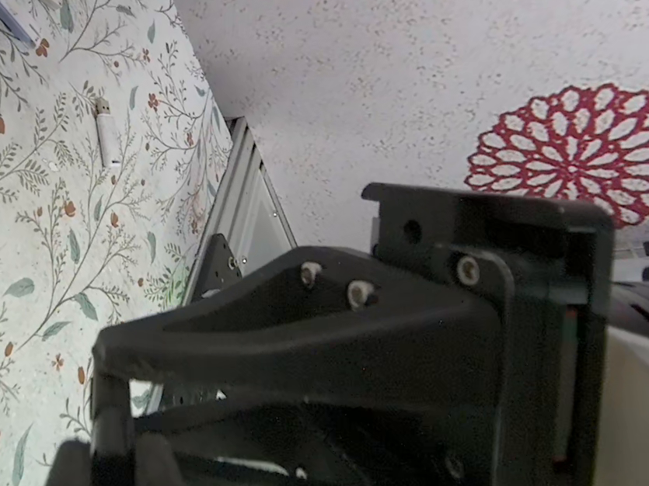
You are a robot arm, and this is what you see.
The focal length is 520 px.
Distance of the surface at x=403, y=297 from camera < 7 cm? Return a boolean.
false

Distance of the surface at x=470, y=44 from camera < 30 cm? Return a boolean.
false

Distance of the drive at x=112, y=459 from camera < 4 cm? Return a boolean.
false

Distance of the surface at x=50, y=15 from camera < 70 cm? Return a boolean.
true

Distance of the surface at x=45, y=470 from camera < 20 cm? Return a boolean.
false

